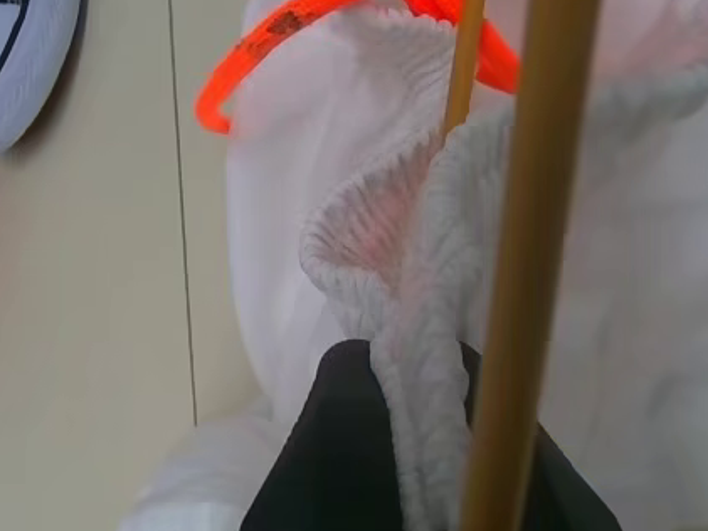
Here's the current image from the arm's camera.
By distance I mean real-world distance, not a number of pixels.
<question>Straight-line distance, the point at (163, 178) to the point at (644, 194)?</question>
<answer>Estimated: 20.7 centimetres.</answer>
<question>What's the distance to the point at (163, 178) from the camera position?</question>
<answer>29.9 centimetres or so.</answer>
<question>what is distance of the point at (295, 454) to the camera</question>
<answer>Roughly 6.4 centimetres from the viewpoint.</answer>
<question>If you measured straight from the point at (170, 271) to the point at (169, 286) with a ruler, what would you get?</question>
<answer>Straight line: 0.7 centimetres.</answer>
